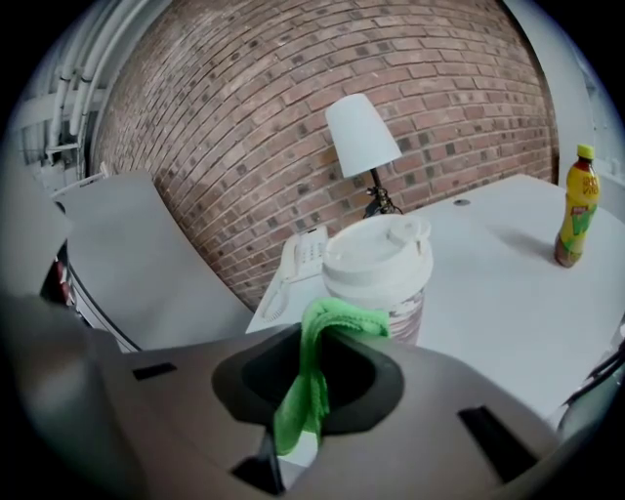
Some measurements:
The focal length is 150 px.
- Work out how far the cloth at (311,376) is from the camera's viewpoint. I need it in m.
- 0.09 m
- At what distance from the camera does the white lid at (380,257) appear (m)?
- 0.09 m
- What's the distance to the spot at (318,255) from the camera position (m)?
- 0.47 m
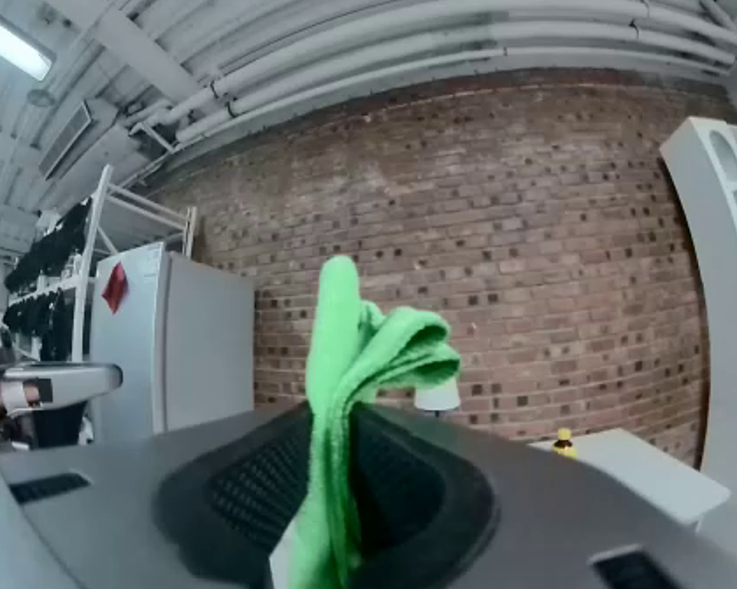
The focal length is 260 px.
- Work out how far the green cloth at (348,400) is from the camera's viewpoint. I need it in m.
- 0.11 m
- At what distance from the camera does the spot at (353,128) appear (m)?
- 1.31 m
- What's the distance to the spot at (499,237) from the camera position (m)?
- 1.07 m
